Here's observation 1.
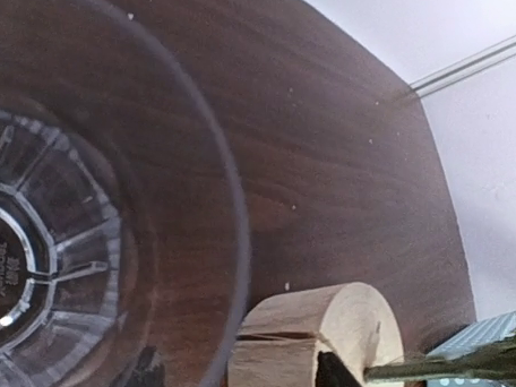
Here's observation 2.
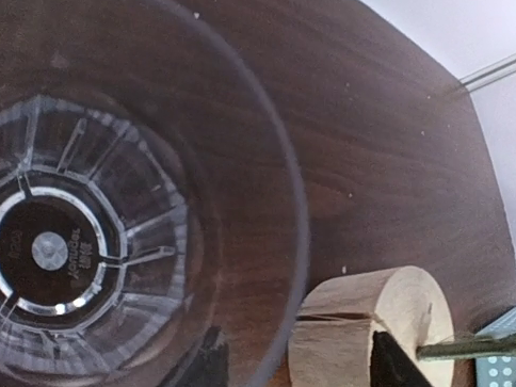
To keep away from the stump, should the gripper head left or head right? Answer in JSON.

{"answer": "left"}

